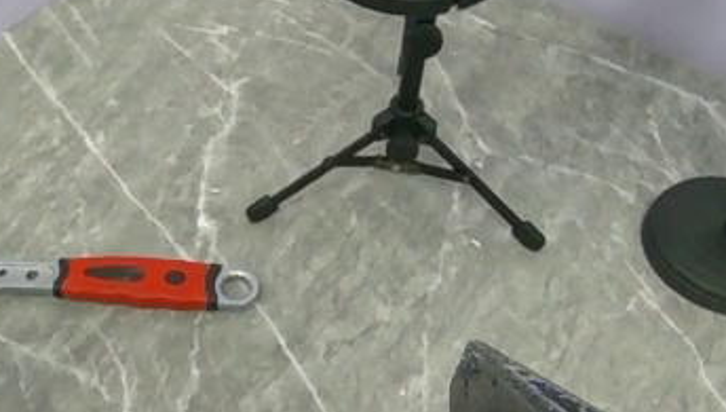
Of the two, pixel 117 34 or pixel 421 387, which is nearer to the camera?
pixel 421 387

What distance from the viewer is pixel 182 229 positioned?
0.628m

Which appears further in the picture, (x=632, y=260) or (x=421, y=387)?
(x=632, y=260)

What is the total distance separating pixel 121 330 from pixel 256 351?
0.089 m

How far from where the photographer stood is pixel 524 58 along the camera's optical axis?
76.8cm

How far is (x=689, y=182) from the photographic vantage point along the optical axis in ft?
2.220

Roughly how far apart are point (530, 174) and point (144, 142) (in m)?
0.285

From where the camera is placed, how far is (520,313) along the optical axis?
0.609 metres

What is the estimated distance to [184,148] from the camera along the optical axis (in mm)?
676

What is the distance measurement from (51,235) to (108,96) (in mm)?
140

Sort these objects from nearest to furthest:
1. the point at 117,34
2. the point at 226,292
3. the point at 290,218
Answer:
the point at 226,292 → the point at 290,218 → the point at 117,34

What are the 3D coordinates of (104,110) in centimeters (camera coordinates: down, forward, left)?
(-7.5, 69.5, 20.2)

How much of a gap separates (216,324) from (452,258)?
0.547ft

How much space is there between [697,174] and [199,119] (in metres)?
0.367

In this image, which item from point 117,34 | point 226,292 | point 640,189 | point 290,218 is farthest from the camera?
point 117,34

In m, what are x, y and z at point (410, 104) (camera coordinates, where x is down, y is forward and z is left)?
(-0.066, 0.618, -0.029)

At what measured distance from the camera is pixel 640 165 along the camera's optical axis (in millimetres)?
702

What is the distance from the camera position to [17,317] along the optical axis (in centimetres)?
57.0

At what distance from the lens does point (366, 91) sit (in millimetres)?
731

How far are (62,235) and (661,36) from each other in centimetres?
51.3

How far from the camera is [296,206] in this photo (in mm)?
652

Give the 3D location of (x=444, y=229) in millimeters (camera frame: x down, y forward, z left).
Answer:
(17, 648, -54)
